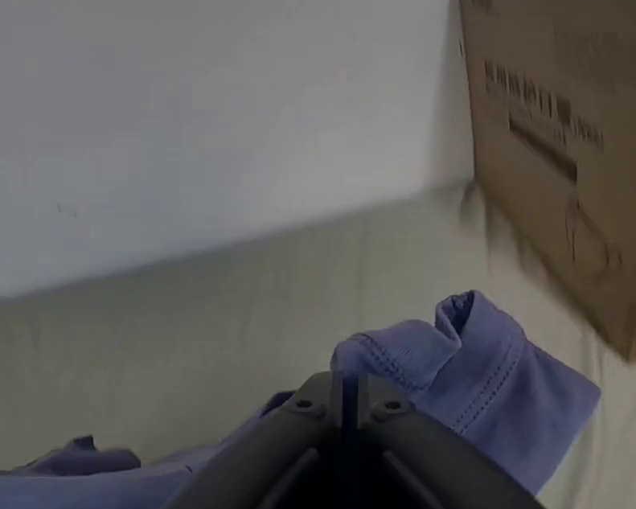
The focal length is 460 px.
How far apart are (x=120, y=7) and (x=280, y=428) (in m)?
0.860

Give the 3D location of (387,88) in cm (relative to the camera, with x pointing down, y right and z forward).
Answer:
(-33.4, 14.1, 87.7)

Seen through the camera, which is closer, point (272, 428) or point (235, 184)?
point (272, 428)

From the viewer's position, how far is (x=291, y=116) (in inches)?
34.79

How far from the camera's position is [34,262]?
997mm

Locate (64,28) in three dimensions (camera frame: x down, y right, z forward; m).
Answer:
(-0.407, -0.489, 0.709)

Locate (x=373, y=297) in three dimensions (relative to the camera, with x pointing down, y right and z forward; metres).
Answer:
(0.073, 0.093, 0.767)

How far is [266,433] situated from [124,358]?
30.38 inches

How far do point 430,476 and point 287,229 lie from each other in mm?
930

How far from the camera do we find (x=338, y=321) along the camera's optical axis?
29.19 inches

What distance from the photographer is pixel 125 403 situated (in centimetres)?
68.3

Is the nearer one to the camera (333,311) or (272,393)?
(272,393)

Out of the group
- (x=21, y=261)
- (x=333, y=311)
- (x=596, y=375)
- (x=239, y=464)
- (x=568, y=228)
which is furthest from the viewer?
(x=21, y=261)

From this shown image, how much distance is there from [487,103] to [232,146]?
20.47 inches

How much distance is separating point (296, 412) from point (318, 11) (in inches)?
32.52

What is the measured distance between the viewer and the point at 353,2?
76.2 centimetres

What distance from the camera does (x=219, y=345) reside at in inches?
29.58

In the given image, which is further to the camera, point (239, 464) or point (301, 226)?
point (301, 226)

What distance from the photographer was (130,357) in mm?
766

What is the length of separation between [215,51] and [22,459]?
2.616 ft

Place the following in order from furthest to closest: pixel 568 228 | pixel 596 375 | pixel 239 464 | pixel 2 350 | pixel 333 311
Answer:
1. pixel 2 350
2. pixel 333 311
3. pixel 568 228
4. pixel 596 375
5. pixel 239 464

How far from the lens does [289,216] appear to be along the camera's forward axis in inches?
40.29

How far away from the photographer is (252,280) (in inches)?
34.52
